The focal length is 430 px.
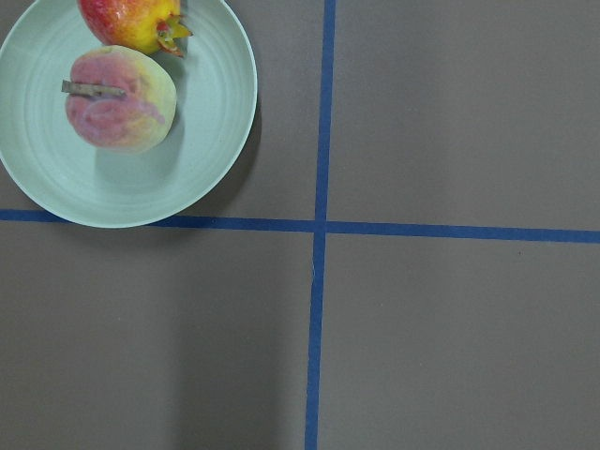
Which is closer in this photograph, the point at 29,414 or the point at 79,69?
the point at 79,69

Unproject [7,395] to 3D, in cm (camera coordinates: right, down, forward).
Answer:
(-25.4, 14.9, 37.2)

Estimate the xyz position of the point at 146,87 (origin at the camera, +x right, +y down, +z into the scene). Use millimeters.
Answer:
(-114, -101, 321)

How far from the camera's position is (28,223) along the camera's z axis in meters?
0.39

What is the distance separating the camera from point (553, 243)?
36.7 cm

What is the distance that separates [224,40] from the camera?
0.38 metres

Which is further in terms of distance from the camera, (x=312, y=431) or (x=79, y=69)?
(x=312, y=431)

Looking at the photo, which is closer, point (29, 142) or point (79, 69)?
point (79, 69)

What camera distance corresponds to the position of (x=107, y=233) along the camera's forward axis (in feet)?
1.25

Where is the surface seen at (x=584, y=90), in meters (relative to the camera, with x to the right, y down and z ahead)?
(0.249, -0.117, 0.377)

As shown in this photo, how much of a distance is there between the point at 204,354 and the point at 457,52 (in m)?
0.34

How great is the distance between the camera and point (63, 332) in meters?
0.38

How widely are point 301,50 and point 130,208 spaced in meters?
0.21

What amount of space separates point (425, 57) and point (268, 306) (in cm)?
25.9

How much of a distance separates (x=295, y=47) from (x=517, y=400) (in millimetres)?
358

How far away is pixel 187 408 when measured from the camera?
0.37 meters

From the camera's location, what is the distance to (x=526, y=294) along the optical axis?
36.4 centimetres

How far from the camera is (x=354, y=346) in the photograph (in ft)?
1.20

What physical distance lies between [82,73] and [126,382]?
252mm

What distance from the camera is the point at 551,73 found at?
380mm

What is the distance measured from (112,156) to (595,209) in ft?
1.38
